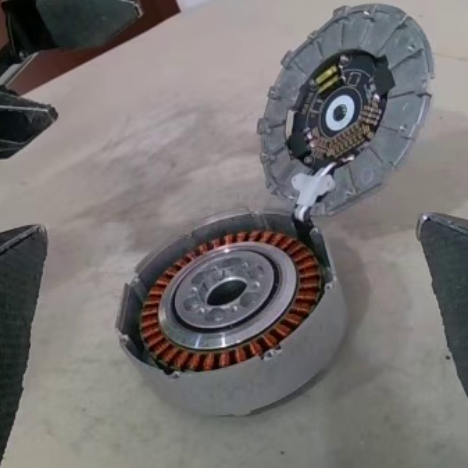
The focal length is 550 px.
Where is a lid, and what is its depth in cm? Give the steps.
Pixel: (347, 106)
Edges: (268, 189), (420, 29)
Size in pixels = sqrt((420 - 268)^2 + (189 - 29)^2) = 221 px
True size: about 7.5 cm
Distance = focal length * true size / size in pixels = 550 * 7.5 / 221 = 18.7 cm
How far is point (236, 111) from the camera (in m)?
0.357
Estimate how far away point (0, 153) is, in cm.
19.4
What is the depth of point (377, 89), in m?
0.180
